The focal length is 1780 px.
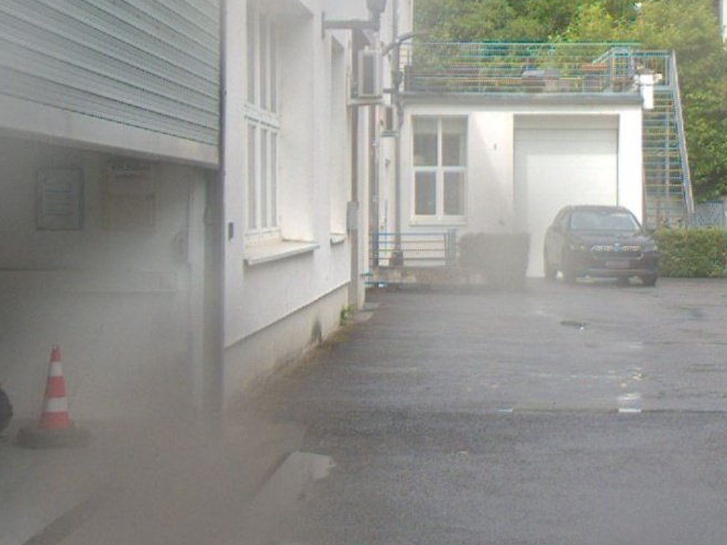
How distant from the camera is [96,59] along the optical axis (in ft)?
25.6

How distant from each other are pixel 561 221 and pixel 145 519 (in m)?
33.3

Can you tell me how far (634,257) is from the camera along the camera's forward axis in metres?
33.8

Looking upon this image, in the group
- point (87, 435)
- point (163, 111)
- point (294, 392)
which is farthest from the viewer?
point (294, 392)

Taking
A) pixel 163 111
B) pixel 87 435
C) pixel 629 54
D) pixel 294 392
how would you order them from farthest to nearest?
pixel 629 54
pixel 294 392
pixel 87 435
pixel 163 111

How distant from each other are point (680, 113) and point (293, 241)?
31.3 meters

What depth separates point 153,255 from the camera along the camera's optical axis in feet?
37.8

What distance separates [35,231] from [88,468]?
1.49 m

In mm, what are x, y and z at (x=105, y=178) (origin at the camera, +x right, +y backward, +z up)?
(-1650, -11506, 577)

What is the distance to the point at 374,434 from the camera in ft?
38.2

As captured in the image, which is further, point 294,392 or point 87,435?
point 294,392

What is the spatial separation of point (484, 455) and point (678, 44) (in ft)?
138

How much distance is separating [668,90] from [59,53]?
140ft

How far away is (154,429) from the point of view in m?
11.6

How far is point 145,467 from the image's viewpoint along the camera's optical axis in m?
10.5

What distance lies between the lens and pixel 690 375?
1530 centimetres

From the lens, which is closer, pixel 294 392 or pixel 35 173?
pixel 35 173

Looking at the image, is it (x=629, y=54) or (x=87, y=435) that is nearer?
(x=87, y=435)

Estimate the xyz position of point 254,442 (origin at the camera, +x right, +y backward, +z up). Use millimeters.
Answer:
(-692, -11515, -1034)

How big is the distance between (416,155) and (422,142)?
16.4ft

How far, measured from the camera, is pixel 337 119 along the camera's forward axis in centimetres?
2081

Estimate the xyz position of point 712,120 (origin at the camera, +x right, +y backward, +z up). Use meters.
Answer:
(10.18, -51.27, 4.23)

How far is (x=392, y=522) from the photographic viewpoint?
852cm
